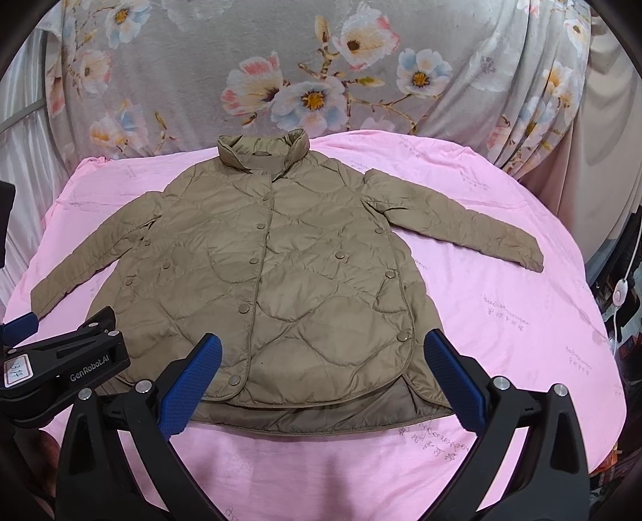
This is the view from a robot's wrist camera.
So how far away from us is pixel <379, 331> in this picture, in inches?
10.2

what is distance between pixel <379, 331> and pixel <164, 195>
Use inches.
21.5

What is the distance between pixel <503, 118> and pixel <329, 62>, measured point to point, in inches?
22.1

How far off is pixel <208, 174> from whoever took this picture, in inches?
20.8

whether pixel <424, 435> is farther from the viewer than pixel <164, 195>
No

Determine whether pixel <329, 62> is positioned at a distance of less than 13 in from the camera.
No

